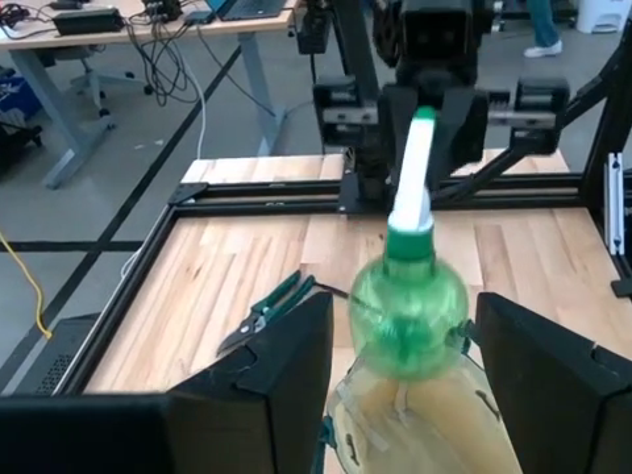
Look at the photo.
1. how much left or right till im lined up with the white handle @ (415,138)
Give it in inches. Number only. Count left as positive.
-0.7
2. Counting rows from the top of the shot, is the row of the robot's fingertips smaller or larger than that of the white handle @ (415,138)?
larger
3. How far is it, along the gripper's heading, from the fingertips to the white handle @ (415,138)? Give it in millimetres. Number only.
168
